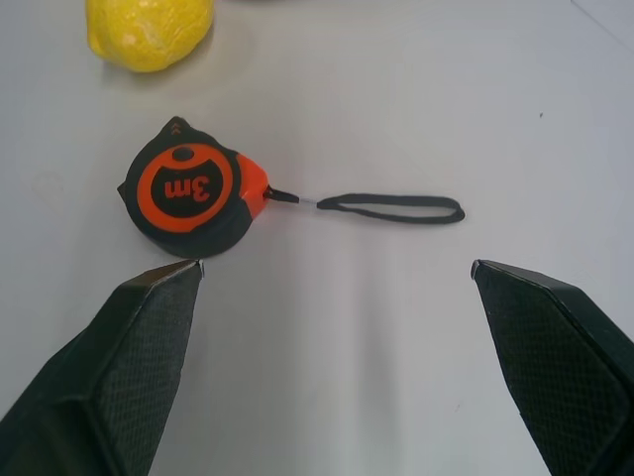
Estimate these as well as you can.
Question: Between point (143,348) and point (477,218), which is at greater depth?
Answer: point (477,218)

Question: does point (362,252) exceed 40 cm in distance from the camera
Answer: No.

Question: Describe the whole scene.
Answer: A black and orange tape measure with a dark wrist strap lies on a pale, smooth surface. Part of a yellow lemon shows at the top left, and dark gripper fingers reach in from the lower left and lower right.

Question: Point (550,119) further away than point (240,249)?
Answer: Yes.

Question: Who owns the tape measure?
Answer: I can't tell from the photo who owns it.

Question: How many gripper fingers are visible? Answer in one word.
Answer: Two

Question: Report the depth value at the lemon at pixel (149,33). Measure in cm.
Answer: 19.9

